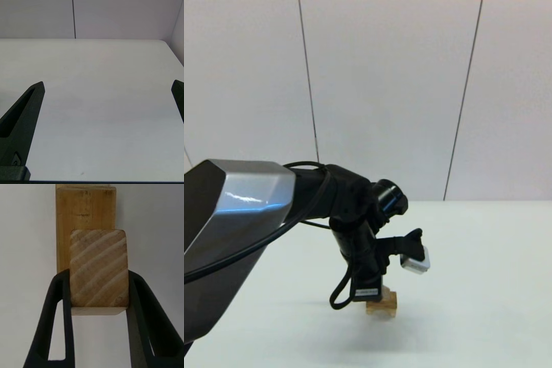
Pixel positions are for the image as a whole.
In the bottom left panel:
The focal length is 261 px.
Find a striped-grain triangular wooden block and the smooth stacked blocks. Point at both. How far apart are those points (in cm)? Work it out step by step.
Striped-grain triangular wooden block: at (99, 268), depth ≈ 10.9 cm
Smooth stacked blocks: at (84, 210), depth ≈ 12.7 cm
Offset across the image ≈ 3.0 cm
Depth offset = 12.7 − 10.9 = 1.8 cm
Straight-line distance = √(offset across the image² + depth offset²) = √(3.0² + 1.8²) = 3.5 cm
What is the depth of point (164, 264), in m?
0.183
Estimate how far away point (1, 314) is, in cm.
21.6
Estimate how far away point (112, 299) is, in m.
0.108
